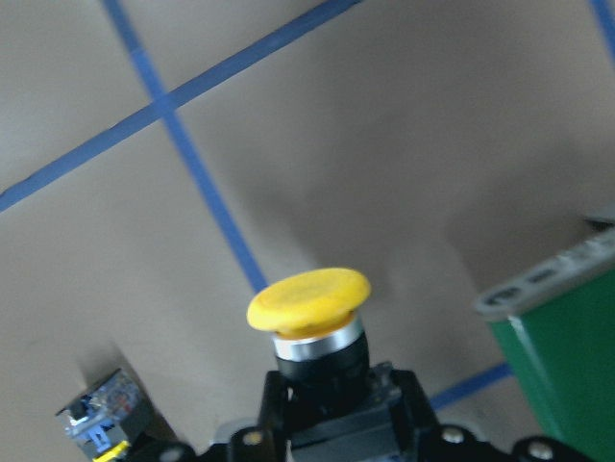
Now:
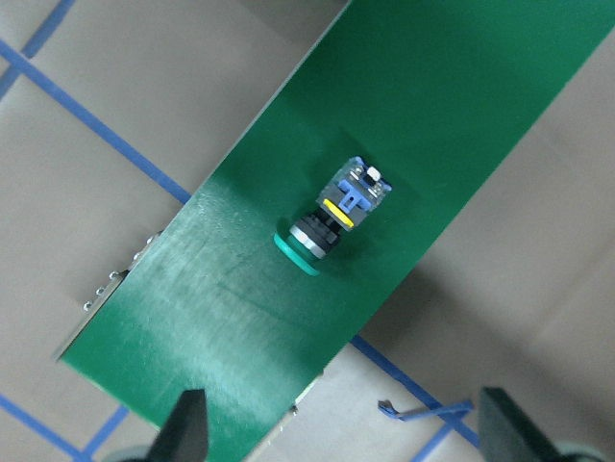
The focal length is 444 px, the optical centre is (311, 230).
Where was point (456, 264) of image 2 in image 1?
out of view
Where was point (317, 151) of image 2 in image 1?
out of view
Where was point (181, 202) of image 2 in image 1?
out of view
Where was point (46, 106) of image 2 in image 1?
out of view
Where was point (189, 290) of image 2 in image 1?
out of view
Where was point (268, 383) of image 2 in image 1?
out of view
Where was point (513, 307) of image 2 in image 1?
out of view
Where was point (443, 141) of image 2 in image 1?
out of view
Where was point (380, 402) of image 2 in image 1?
out of view
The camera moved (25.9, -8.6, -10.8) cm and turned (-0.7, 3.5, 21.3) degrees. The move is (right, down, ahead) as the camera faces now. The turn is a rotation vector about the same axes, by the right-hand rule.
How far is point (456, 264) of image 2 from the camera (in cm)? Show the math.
Match in image 1: out of view, so can't triangulate
Depth ≈ 39.3 cm
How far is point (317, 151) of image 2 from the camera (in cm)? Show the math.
Match in image 1: out of view, so can't triangulate
Depth ≈ 30.1 cm
